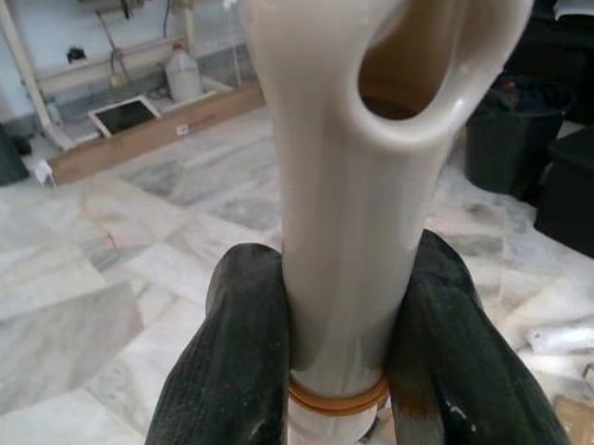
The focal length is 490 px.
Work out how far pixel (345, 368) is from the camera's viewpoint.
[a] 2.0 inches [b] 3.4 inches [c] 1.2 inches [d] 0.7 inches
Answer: [b]
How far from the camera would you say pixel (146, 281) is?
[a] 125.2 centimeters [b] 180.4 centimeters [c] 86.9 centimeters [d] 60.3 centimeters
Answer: [a]
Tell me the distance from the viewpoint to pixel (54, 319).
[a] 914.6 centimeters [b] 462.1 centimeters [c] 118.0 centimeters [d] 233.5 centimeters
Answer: [c]
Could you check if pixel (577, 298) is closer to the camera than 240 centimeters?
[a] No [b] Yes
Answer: [b]
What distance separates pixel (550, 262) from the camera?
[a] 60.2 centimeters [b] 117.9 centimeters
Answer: [b]
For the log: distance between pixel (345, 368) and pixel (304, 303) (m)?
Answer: 0.017 meters
